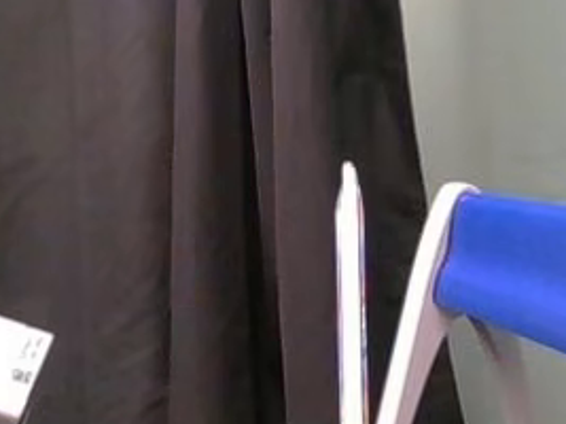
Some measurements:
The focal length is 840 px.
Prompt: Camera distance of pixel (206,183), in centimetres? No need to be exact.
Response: 102 cm

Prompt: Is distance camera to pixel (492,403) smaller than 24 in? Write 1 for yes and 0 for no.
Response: 0

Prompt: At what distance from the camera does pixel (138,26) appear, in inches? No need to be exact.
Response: 44 in

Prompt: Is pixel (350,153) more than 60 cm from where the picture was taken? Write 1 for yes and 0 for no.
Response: 1

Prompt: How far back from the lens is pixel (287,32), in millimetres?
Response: 907 mm

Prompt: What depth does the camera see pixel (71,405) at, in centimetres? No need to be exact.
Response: 116 cm

